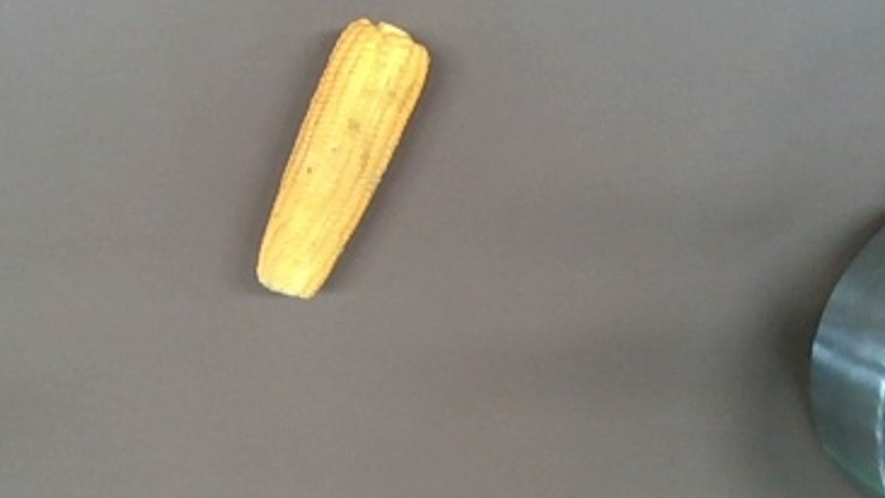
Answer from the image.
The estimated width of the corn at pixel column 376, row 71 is 49 millimeters.
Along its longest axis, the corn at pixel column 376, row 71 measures 156 millimeters.
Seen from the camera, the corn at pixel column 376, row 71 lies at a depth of 482 millimeters.
